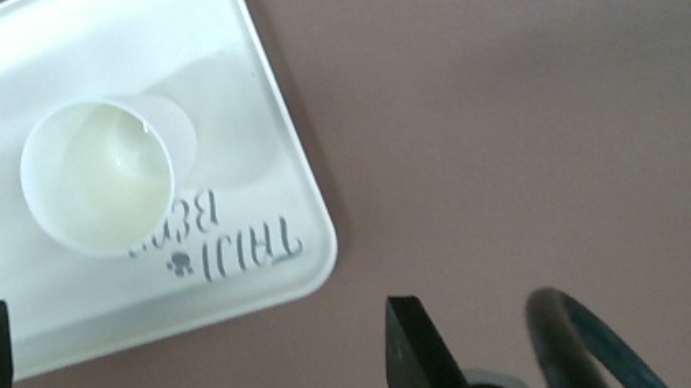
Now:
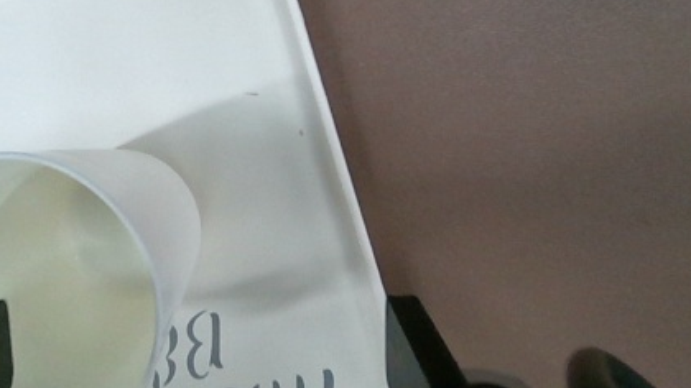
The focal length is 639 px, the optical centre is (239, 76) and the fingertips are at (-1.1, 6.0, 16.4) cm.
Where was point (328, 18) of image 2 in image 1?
[263, 1]
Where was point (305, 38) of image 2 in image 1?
[248, 17]
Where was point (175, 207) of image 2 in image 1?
[179, 127]
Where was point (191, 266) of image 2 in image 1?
[192, 162]
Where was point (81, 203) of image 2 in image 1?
[121, 129]
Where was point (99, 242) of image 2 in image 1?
[133, 152]
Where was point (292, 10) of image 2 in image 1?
[239, 1]
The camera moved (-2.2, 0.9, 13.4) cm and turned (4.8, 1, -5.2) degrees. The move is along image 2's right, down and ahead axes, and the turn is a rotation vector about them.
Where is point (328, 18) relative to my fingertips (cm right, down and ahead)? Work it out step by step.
Match in image 1: (263, 1)
Lens distortion: small
With the camera's turn undone = (263, 1) rotated by (-4.8, -1, 5.2) degrees = (256, 57)
Parallax in x = 256 - 328 = -72 px
Pixels from centre = 256 - 239 = 17 px
Depth = (focal length * move right - pixels from centre * move ahead) / parallax = (639 * (-2.2) - 17 * 13.4) / (-72) = (-1405.8 - 227.8) / (-72) = -1633.6 / (-72) = 22.7 cm
Right of the camera = (x - centre x) * depth / focal length = (328 - 239) * 22.7 / 639 = 3.2 cm
Down from the camera = (y - centre y) * depth / focal length = (18 - 76) * 22.7 / 639 = -2.1 cm
From the fingertips = (right, down, depth) - fingertips = (3.2, -2.1, 22.7) - (-1.1, 6.0, 16.4) = (4.3, -8.1, 6.3) cm
Would the fingertips close on that exact spot? no
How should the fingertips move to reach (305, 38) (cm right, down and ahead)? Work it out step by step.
Match in image 1: (248, 17)
Lens distortion: small
With the camera's turn undone = (248, 17) rotated by (-4.8, -1, 5.2) degrees = (240, 71)
Parallax in x = 240 - 305 = -65 px
Pixels from centre = 240 - 239 = 1 px
Depth = (focal length * move right - pixels from centre * move ahead) / parallax = (639 * (-2.2) - 1 * 13.4) / (-65) = (-1405.8 - 13.4) / (-65) = -1419.2 / (-65) = 21.8 cm
Right of the camera = (x - centre x) * depth / focal length = (305 - 239) * 21.8 / 639 = 2.3 cm
Down from the camera = (y - centre y) * depth / focal length = (38 - 76) * 21.8 / 639 = -1.3 cm
From the fingertips = (right, down, depth) - fingertips = (2.3, -1.3, 21.8) - (-1.1, 6.0, 16.4) = (3.4, -7.3, 5.4) cm
Would the fingertips close on that exact spot? no
